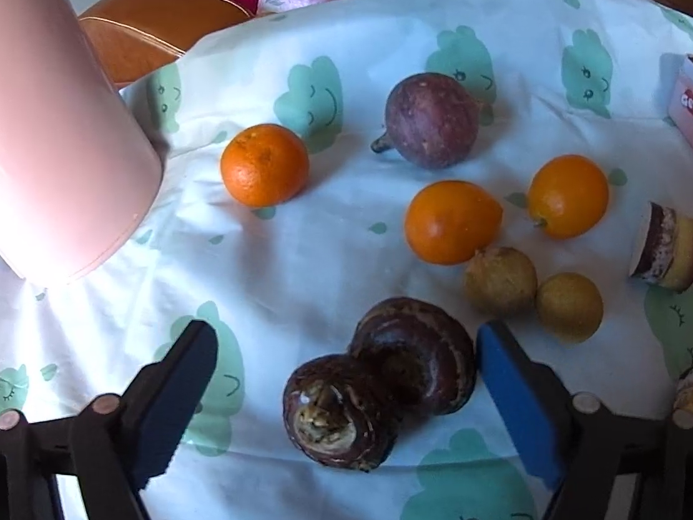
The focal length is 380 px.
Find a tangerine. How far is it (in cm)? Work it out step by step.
Pixel: (266, 161)
Endpoints: (222, 179), (306, 151)
Span in the image = sqrt((306 - 222)^2 + (179 - 151)^2) = 89 px
True span: about 4.5 cm
Distance from the camera = focal length * true span / span in the image = 380 * 4.5 / 89 = 19.2 cm
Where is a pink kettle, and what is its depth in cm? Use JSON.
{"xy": [62, 170], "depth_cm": 16.6}
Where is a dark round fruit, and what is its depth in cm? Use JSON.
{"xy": [433, 117], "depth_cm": 16.5}
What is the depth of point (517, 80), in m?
0.211
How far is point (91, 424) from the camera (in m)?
0.054
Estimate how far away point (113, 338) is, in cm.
15.8
